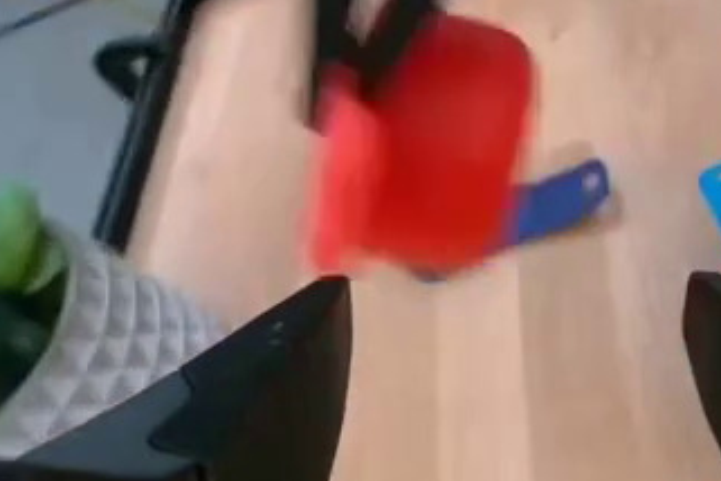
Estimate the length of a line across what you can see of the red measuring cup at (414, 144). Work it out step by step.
Real size ≈ 4.9 cm
Opposite edges: (323, 137), (520, 153)
Size in pixels = sqrt((520 - 323)^2 + (153 - 137)^2) = 198 px
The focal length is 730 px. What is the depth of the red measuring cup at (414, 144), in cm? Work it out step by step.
Depth = focal length * real size / size in pixels = 730 * 4.9 / 198 = 18.1 cm
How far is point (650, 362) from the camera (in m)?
0.33
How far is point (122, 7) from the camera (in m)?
2.74
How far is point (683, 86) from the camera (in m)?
0.41
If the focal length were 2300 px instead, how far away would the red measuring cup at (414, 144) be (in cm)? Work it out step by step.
Depth = focal length * real size / size in pixels = 2300 * 4.9 / 198 = 56.9 cm
